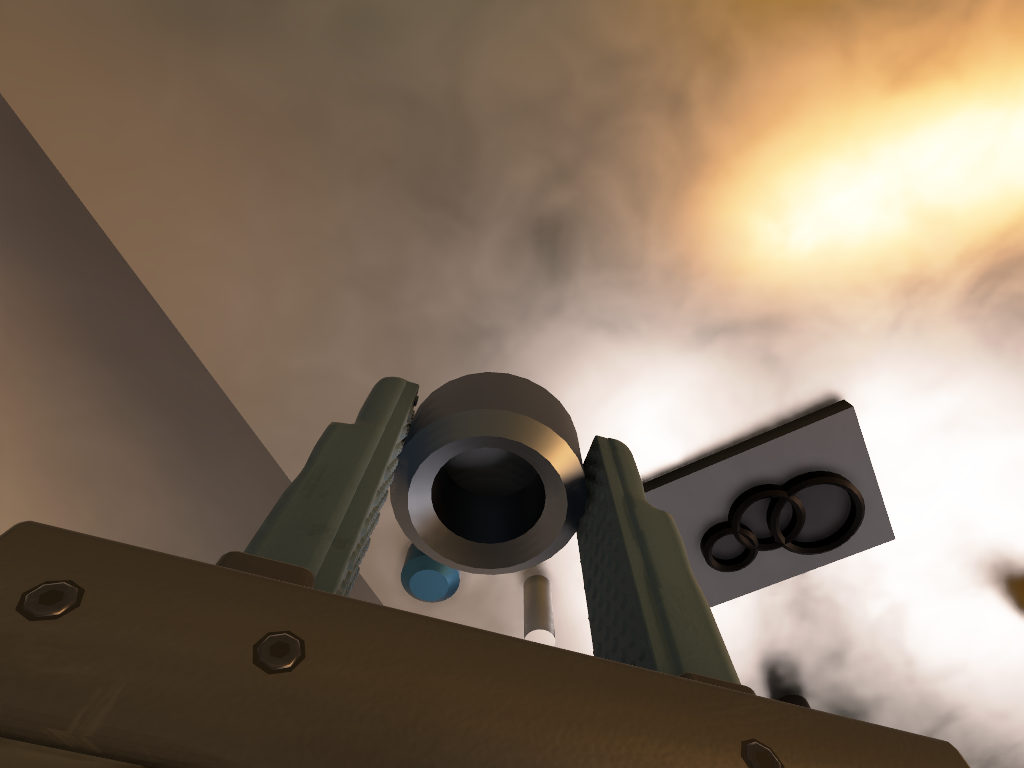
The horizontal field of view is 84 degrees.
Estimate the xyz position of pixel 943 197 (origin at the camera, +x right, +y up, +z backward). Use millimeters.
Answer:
(261, 113, -342)

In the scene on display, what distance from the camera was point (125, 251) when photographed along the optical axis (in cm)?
35.8

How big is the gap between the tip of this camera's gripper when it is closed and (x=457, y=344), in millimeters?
233

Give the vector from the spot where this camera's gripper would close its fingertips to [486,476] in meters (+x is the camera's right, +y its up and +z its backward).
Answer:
(-0.004, -0.011, -0.008)

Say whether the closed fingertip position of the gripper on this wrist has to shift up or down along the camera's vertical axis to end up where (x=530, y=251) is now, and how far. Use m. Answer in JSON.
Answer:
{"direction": "up", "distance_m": 0.098}

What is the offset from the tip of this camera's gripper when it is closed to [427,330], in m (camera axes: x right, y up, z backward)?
(-0.052, 0.051, -0.223)

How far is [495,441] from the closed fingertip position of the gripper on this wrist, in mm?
23

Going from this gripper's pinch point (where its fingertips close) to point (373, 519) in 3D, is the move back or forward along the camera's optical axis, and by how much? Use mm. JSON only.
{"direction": "back", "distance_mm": 48}

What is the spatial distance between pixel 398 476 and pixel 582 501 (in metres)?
0.044

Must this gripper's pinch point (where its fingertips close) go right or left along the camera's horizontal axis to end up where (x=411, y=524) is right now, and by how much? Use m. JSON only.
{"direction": "left", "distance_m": 0.021}

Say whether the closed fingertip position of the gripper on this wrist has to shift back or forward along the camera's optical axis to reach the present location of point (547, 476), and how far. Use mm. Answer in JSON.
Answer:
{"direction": "back", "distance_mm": 18}

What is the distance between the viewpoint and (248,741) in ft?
0.151

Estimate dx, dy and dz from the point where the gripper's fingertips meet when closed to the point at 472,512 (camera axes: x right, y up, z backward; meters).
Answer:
(-0.007, -0.020, -0.002)

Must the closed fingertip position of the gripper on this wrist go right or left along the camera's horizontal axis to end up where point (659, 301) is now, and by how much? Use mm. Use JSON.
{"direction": "right", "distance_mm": 99}

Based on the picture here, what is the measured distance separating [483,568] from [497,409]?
0.141ft

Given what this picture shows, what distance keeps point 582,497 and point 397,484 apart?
44 mm

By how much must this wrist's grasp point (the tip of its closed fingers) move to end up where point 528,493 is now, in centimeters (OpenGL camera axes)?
(0.8, -1.5, -0.4)

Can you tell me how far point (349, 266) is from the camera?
1.181 ft

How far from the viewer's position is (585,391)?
39.0 centimetres

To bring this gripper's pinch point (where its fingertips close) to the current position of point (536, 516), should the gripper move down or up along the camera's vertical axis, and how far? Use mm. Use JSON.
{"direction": "down", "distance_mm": 18}
